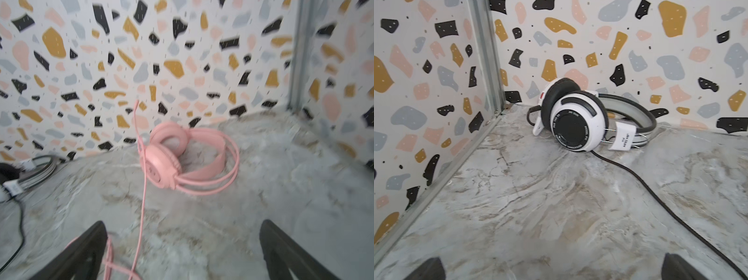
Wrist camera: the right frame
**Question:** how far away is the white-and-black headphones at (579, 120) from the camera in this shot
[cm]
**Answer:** It's about 35.0 centimetres away.

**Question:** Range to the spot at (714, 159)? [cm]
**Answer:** Approximately 39.0 centimetres.

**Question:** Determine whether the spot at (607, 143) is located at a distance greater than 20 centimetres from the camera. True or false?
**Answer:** True.

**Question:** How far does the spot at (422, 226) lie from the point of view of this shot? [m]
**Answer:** 0.290 metres.

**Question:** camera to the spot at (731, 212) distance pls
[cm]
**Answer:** Its depth is about 30.9 centimetres.

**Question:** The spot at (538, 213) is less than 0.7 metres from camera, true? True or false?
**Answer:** True.

